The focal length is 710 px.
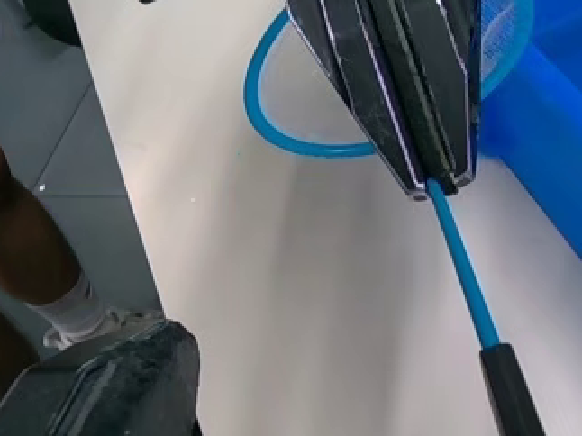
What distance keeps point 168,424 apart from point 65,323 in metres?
1.004

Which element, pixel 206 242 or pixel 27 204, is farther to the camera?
pixel 27 204

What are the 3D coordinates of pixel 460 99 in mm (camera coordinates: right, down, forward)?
(29, -20, 120)

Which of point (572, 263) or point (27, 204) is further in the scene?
point (27, 204)

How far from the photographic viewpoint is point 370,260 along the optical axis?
0.958 feet

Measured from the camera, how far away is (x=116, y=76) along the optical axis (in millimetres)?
435

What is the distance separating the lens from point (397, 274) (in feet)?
0.929

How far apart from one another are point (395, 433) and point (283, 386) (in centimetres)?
4.9

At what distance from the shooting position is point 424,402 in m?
0.246

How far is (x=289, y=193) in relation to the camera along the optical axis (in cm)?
33.3

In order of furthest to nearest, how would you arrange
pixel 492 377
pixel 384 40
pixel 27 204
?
pixel 27 204
pixel 384 40
pixel 492 377

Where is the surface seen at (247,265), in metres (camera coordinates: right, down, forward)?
(-0.018, 0.021, 0.312)

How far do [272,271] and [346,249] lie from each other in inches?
1.31

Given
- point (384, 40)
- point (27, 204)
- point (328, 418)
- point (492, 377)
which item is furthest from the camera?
point (27, 204)

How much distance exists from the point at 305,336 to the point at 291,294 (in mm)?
22

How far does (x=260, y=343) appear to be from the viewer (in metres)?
0.283

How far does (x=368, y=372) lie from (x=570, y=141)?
4.35 inches

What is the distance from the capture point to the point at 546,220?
27.4 centimetres

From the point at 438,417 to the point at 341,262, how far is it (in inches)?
3.24

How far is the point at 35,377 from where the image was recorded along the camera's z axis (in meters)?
0.075

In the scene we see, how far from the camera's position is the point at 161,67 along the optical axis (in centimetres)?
42.8

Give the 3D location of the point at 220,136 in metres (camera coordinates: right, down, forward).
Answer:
(-0.035, -0.041, 0.375)
